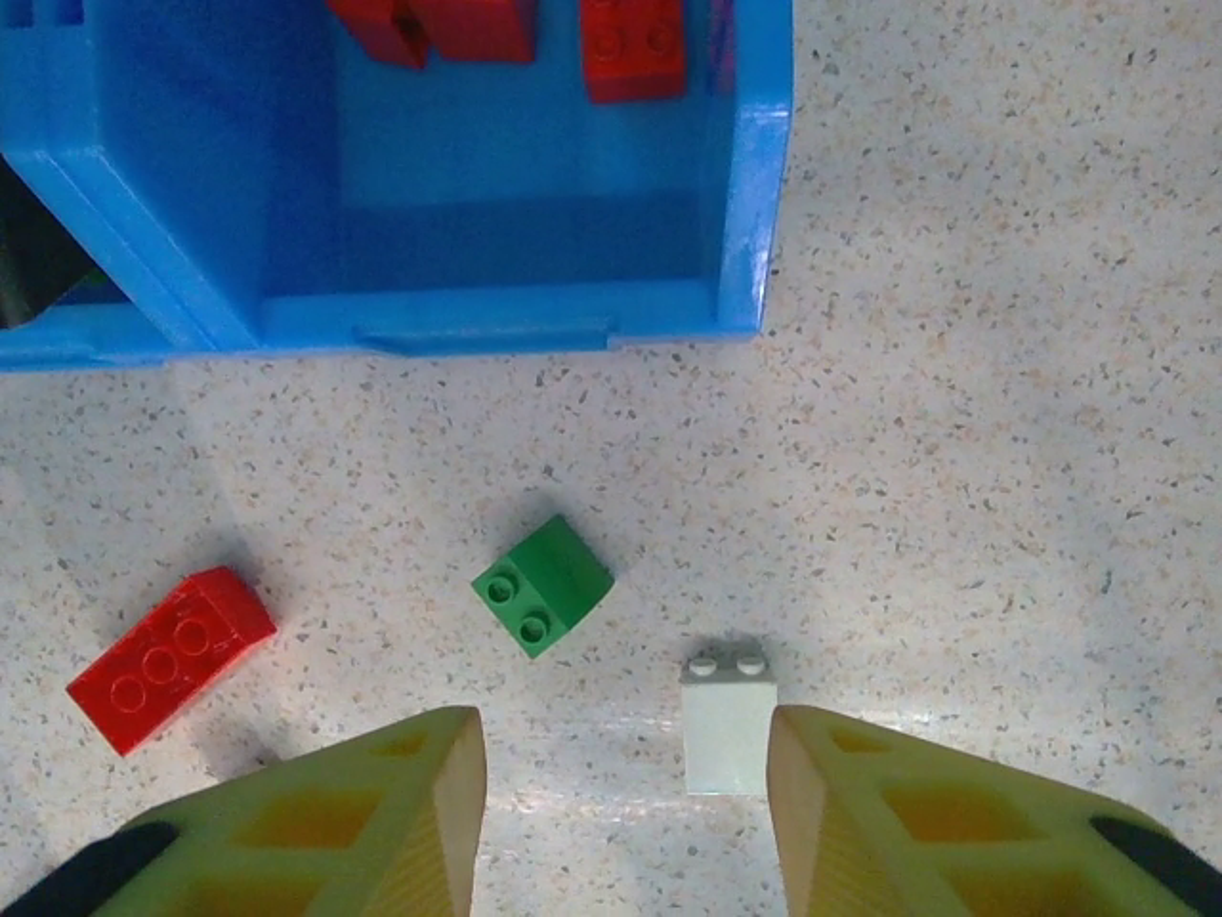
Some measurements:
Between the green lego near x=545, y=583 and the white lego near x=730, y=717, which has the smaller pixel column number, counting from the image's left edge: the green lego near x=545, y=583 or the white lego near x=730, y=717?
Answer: the green lego
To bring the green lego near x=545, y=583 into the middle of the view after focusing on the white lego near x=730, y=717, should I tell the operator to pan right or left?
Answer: left
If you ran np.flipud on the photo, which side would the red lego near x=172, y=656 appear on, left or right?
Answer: left
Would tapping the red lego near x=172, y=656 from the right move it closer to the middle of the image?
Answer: no
